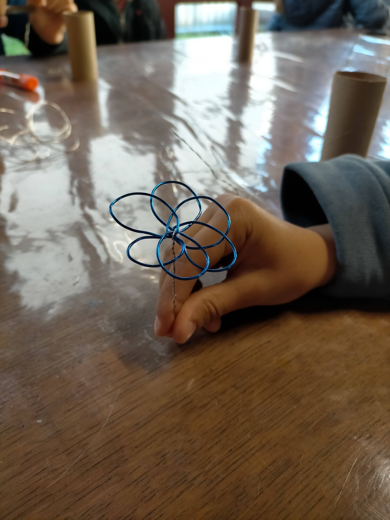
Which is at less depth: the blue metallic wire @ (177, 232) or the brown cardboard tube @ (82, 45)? blue metallic wire
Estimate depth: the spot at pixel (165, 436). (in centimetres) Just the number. 25.5
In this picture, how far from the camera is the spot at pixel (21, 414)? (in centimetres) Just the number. 26.2
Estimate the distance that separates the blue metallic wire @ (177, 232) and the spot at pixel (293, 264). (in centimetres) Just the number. 7.7
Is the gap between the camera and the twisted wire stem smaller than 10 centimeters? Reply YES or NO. NO.
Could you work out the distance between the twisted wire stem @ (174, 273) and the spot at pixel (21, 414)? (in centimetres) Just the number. 10.6
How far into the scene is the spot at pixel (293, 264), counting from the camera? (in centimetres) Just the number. 31.8
